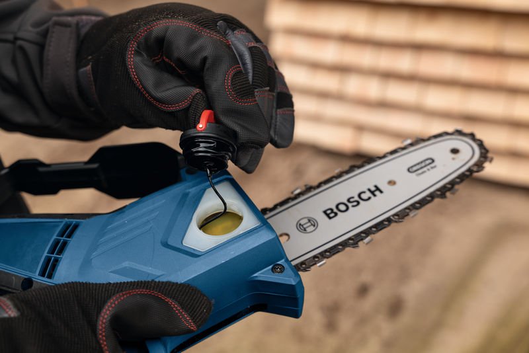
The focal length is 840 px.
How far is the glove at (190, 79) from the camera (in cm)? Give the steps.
Edges: (80, 41), (293, 123)
Real size ≈ 14.8 cm
Apparent size = √((293 - 80)² + (123 - 41)²) = 228 px
Depth = focal length × real size / apparent size = 840 × 14.8 / 228 = 54.5 cm
